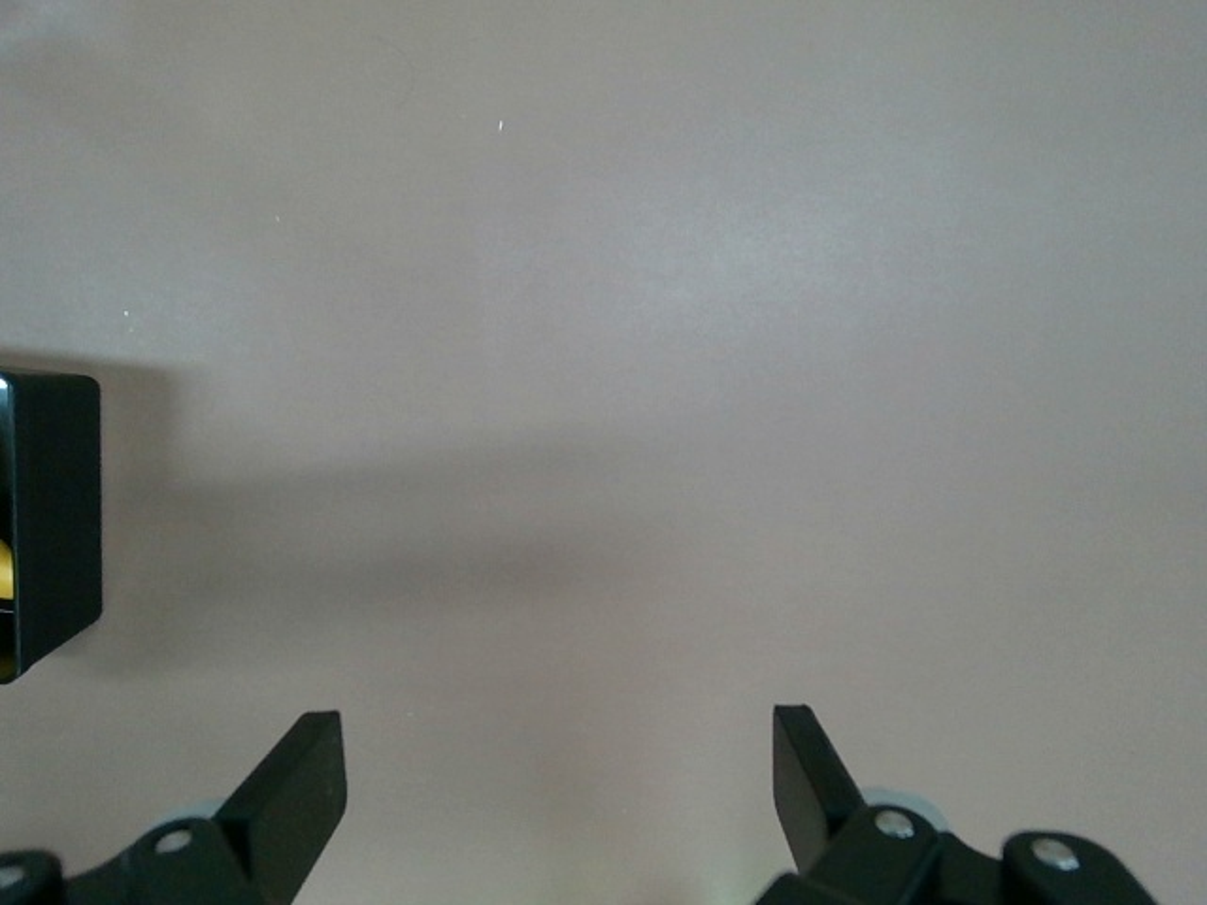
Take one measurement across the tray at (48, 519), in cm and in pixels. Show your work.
True size: about 22.3 cm
Edges: (51, 374), (51, 651)
Apparent size = 651 - 374 = 277 px
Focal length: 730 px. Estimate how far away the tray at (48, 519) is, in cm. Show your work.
Distance from the camera = focal length * true size / apparent size = 730 * 22.3 / 277 = 58.8 cm
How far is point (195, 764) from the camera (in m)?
0.68
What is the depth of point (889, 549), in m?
0.63
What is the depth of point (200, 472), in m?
0.64
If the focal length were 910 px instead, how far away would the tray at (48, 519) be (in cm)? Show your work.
Distance from the camera = focal length * true size / apparent size = 910 * 22.3 / 277 = 73.3 cm
